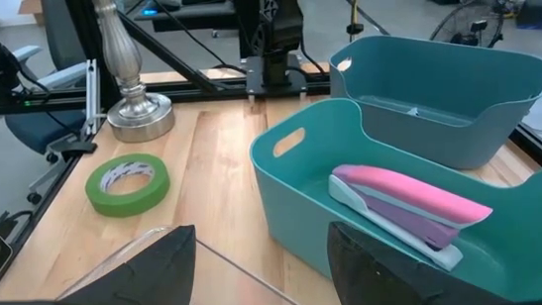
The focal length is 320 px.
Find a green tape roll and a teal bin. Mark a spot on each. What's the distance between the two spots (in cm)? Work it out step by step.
Green tape roll: at (128, 204), depth ≈ 43.8 cm
Teal bin: at (445, 95), depth ≈ 55.5 cm
Offset in the image plane ≈ 54.4 cm
Depth offset = 55.5 − 43.8 = 11.7 cm
Total distance = √(offset in the image plane² + depth offset²) = √(54.4² + 11.7²) = 55.6 cm
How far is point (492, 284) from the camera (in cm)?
32.3
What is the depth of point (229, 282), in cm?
35.6
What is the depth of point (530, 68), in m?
0.46
